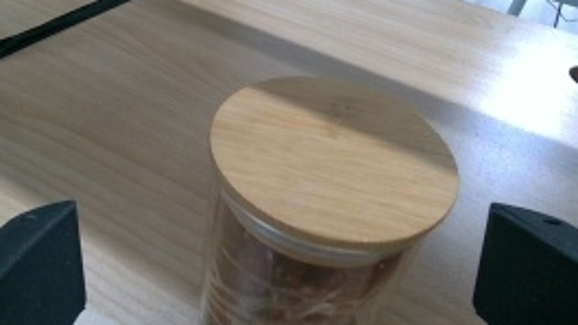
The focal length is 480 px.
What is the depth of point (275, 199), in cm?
11.3
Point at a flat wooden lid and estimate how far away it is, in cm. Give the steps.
Pixel: (336, 162)
Edges: (211, 140), (455, 186)
Span in the image = √((455 - 211)² + (186 - 140)²) = 248 px
True span ≈ 6.5 cm
Depth = focal length · true span / span in the image = 480 · 6.5 / 248 = 12.6 cm
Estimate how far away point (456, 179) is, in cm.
12.4
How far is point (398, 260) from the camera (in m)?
0.123
